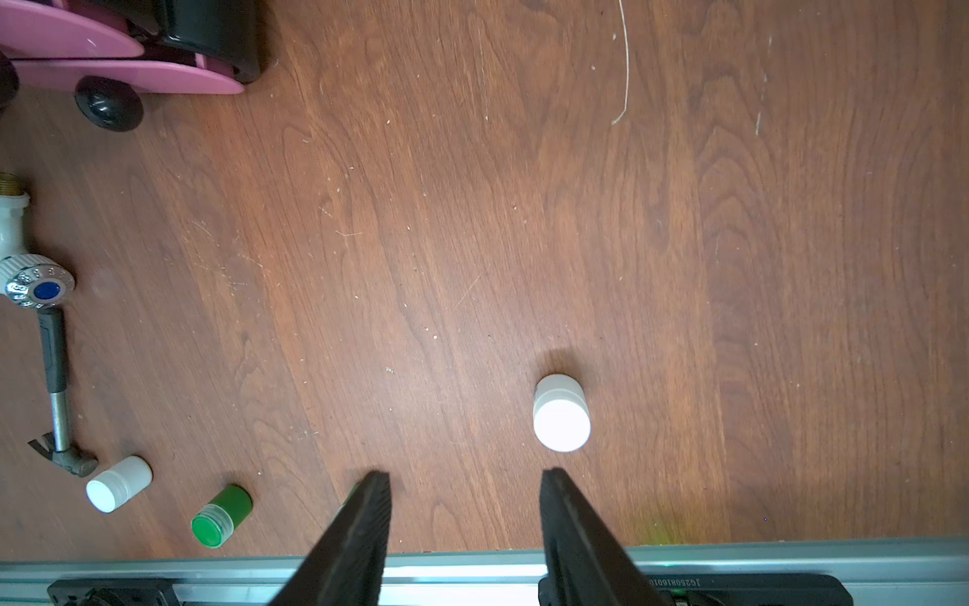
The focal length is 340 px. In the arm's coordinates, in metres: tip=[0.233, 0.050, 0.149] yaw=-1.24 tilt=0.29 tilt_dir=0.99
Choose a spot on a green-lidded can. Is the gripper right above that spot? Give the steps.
Green-lidded can: at (221, 517)
Spot straight below the gripper: (511, 329)
Error right in the image ≈ -0.243 m
Error up in the image ≈ -0.170 m
Image right, in the arm's axes = (cos(yaw), sin(yaw)) = (cos(-1.24), sin(-1.24)) = (0.325, -0.946)
Image up, in the arm's axes = (-sin(yaw), cos(yaw)) = (0.946, 0.325)
Move = error right * image right + error up * image up = -0.243 * (0.325, -0.946) + (-0.170) * (0.946, 0.325) = (-0.240, 0.175) m
New position = tip + move = (0.233, 0.050) + (-0.240, 0.175) = (-0.007, 0.225) m
Length of the move = sqrt((-0.240)^2 + 0.175^2) = 0.297 m
Lined up (within 0.02 m)? 0.297 >= 0.02, so no
